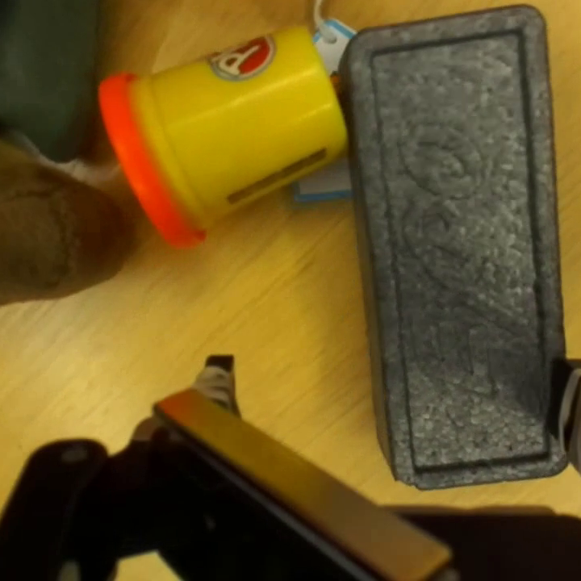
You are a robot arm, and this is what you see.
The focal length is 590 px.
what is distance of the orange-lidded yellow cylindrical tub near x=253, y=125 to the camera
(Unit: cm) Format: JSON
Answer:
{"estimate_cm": 14.5}
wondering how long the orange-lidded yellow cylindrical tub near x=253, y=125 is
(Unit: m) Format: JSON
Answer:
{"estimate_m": 0.055}
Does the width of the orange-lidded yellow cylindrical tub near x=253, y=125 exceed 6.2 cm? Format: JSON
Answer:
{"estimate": false}
